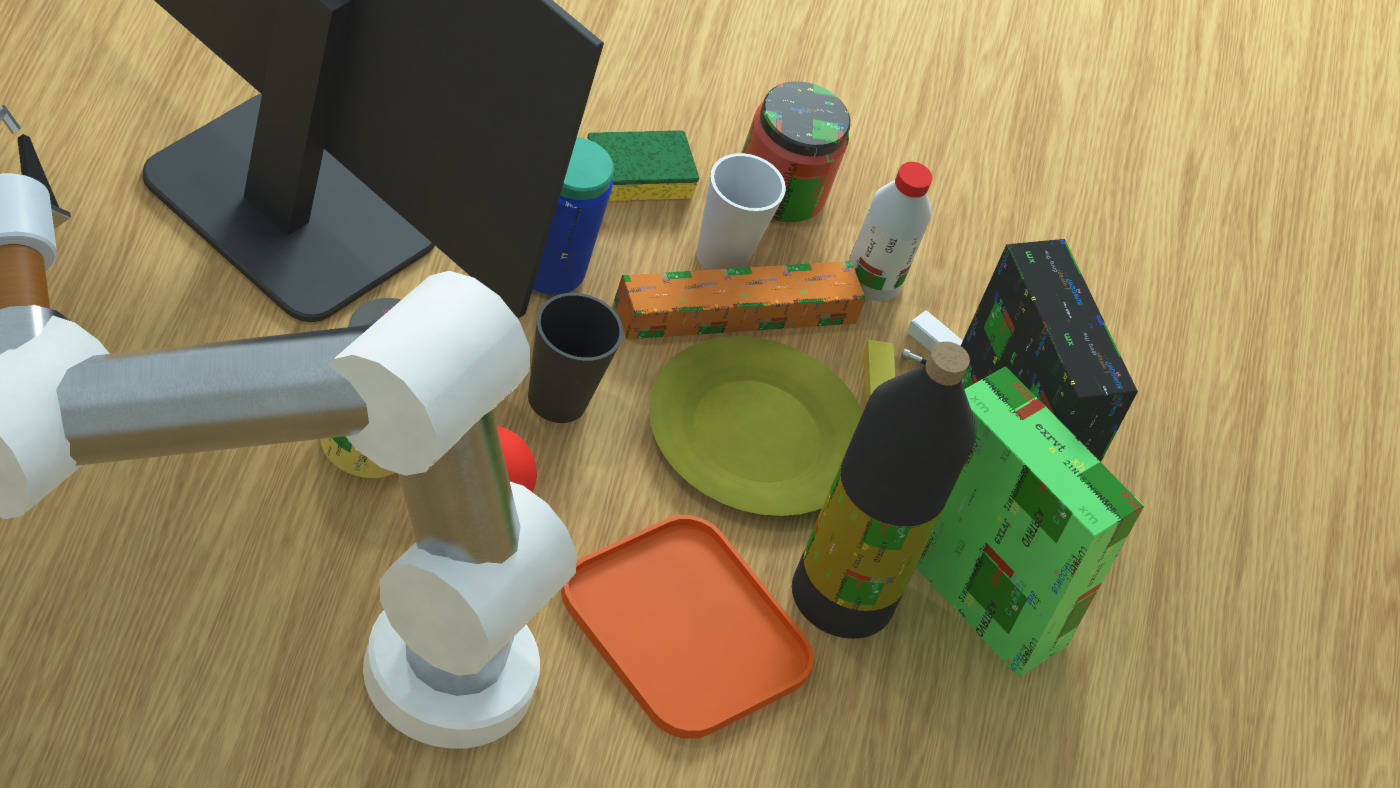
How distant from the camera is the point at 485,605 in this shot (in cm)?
237.5

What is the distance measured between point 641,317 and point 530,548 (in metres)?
0.418

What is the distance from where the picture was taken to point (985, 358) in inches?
107.53

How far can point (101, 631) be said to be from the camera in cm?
249.8

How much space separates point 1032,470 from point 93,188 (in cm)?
84.0

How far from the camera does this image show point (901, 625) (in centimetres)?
267.8

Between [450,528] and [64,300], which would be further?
[64,300]

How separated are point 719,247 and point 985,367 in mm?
270

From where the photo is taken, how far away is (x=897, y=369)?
9.362 feet

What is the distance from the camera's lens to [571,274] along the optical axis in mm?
2795

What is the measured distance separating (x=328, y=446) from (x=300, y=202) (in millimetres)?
238

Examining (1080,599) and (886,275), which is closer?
(1080,599)

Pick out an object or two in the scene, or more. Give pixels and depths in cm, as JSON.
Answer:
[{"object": "cup", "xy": [571, 354], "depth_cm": 273.8}]

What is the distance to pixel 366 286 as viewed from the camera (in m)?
2.762

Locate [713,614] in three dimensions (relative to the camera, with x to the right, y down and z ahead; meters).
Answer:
(0.011, 0.178, 2.637)

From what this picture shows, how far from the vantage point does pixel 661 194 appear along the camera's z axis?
114.53 inches

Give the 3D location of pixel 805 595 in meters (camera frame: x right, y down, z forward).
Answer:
(0.086, 0.163, 2.648)

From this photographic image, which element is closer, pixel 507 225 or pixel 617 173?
pixel 507 225
